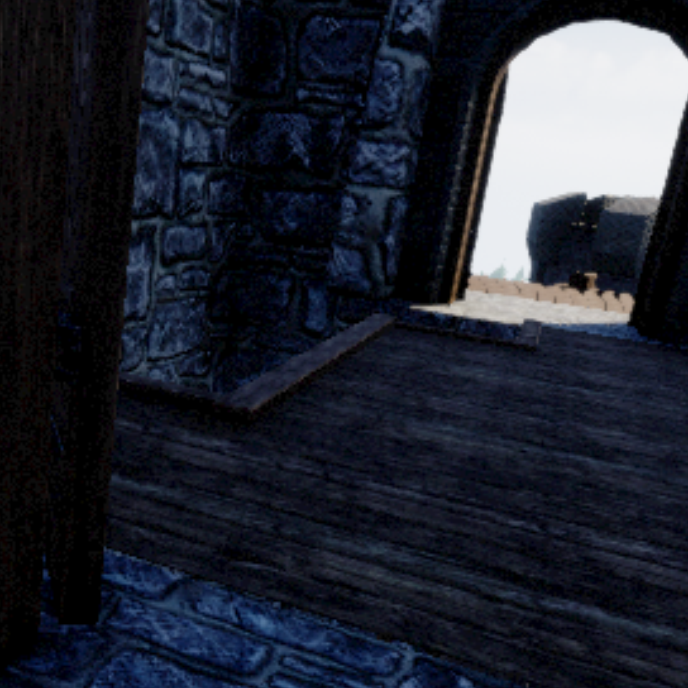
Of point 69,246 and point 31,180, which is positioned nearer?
point 31,180

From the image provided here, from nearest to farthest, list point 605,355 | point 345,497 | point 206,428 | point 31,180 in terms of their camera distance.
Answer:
point 31,180
point 345,497
point 206,428
point 605,355

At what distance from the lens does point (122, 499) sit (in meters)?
2.46

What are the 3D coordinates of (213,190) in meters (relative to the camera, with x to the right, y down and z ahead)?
(-1.27, -1.40, 7.56)

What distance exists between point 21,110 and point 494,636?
1631 millimetres

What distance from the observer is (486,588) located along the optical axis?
7.65 feet

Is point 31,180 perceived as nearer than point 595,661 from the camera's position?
Yes

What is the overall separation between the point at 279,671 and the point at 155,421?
1.70 metres

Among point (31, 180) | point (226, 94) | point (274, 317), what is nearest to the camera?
point (31, 180)

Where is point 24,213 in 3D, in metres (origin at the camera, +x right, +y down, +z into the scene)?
(-0.57, -0.23, 1.37)

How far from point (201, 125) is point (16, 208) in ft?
19.6

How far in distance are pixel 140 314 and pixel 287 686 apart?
5.17m

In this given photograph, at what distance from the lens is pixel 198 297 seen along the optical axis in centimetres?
766

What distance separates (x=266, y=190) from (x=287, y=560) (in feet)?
20.4

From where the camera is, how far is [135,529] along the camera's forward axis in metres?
2.26

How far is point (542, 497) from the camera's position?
317 centimetres

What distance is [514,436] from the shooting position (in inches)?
156

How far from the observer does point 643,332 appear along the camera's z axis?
7.99 m

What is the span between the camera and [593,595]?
241 centimetres

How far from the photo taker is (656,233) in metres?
8.27

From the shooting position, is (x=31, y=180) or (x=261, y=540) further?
(x=261, y=540)

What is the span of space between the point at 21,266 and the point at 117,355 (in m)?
0.32

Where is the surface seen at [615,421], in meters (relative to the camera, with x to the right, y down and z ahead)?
(1.34, 0.42, 4.54)
